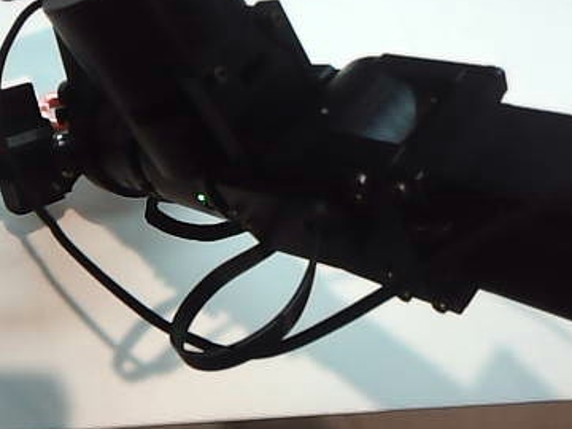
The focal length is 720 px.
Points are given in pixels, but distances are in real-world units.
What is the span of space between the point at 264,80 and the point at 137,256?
21.3 centimetres

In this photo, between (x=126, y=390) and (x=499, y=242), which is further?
(x=126, y=390)

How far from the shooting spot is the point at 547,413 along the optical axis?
4.072ft

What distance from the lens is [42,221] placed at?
37.2 cm

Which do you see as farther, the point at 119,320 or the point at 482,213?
the point at 119,320

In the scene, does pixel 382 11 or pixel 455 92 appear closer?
pixel 455 92

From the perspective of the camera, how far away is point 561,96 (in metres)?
0.532

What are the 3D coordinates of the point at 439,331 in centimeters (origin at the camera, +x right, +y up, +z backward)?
(9.3, -7.1, -45.2)

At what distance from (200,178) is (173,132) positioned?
0.062ft

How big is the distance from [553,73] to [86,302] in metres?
0.367

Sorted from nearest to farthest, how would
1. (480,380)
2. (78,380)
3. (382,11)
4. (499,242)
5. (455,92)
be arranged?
(499,242) < (455,92) < (78,380) < (480,380) < (382,11)

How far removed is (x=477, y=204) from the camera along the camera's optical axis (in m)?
0.192

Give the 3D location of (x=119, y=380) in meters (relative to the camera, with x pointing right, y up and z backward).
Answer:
(-0.091, -0.091, -0.396)

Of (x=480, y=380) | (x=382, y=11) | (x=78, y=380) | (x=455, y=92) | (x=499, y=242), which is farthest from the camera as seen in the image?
(x=382, y=11)

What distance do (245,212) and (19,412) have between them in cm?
21.8

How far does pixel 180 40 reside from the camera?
217 mm

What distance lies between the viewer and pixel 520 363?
0.460m

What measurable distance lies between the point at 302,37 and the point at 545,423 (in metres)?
0.968

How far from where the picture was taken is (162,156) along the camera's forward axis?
0.243 metres

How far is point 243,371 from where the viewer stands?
41.4cm

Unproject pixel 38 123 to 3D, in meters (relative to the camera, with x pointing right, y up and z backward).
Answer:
(-0.118, 0.044, -0.337)

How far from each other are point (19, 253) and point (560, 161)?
0.308 meters

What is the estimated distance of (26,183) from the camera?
1.082ft
